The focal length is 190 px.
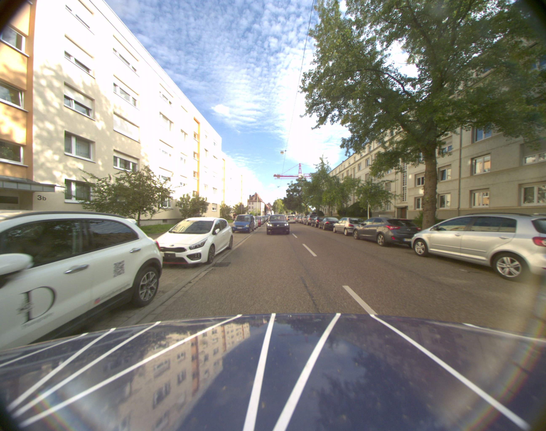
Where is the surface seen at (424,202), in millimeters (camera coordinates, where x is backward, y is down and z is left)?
(-13004, -1058, -10212)

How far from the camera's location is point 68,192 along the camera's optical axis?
38.3 feet

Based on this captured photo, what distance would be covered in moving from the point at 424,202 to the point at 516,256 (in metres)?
10.2

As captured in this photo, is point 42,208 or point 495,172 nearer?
point 42,208

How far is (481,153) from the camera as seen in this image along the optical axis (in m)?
17.2

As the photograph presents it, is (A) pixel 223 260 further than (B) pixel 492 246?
Yes

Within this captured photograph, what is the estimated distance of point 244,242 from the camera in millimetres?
11853

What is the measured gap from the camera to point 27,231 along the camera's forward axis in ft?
6.22

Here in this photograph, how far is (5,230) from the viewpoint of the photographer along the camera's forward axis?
6.28 ft

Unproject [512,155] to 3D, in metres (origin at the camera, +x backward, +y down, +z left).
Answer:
(-14.89, -4.84, -18.55)

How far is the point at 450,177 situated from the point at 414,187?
3614 millimetres

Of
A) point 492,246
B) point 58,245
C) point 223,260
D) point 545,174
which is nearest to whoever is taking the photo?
point 58,245

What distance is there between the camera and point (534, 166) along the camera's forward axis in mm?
13591

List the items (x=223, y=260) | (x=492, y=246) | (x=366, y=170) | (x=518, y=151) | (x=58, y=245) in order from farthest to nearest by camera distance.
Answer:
(x=366, y=170) > (x=518, y=151) > (x=223, y=260) > (x=492, y=246) > (x=58, y=245)

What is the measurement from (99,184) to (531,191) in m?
31.1

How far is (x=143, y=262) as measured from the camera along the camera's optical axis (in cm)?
321

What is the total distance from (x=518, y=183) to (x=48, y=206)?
30939 mm

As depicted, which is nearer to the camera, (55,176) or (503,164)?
(55,176)

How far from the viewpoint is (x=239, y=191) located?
60.9 m

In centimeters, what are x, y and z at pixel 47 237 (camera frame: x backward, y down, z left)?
(-203, 21, 241)

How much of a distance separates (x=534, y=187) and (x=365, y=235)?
14208mm

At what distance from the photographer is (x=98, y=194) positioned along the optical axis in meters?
10.6

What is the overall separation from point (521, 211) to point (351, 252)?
16517mm
